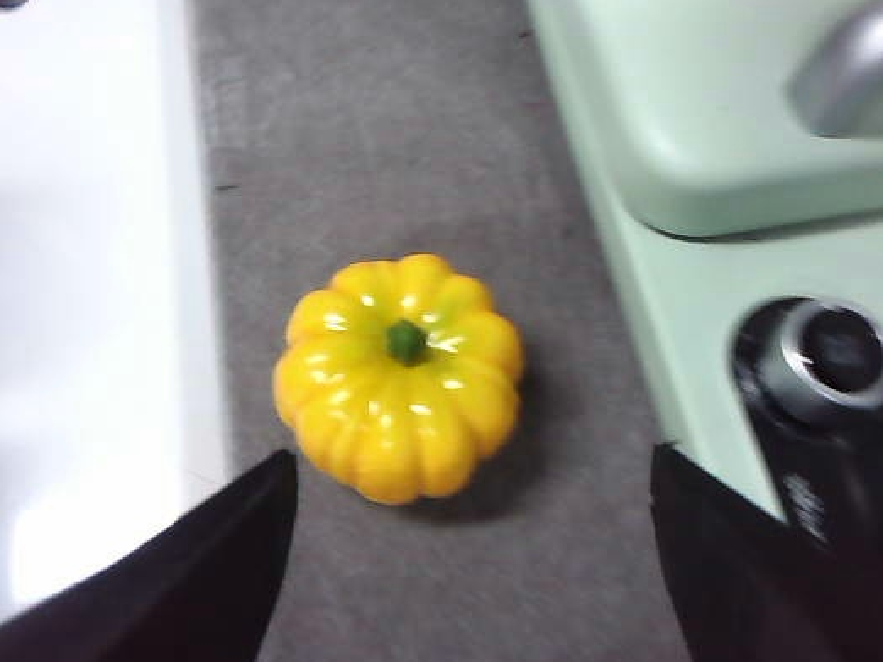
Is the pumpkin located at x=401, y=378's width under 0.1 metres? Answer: Yes.
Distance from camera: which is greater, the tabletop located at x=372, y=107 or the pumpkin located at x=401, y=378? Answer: The tabletop.
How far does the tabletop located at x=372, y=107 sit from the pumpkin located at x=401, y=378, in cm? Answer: ~15.8 centimetres.
